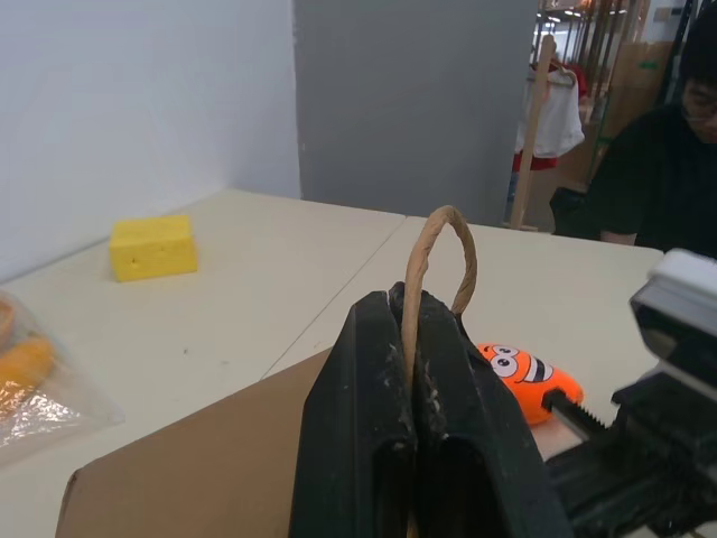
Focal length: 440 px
Question: Range to pixel (490, 370)?
1. 3.2 centimeters
2. 6.8 centimeters
Answer: 2. 6.8 centimeters

Question: The person at pixel (660, 145) is how far from pixel (664, 296)?
1. 47.8 centimeters
2. 93.4 centimeters
Answer: 2. 93.4 centimeters

Question: Can you tell how far pixel (391, 362) is from the camera?
1. 6.4 centimeters
2. 13.2 centimeters
Answer: 1. 6.4 centimeters

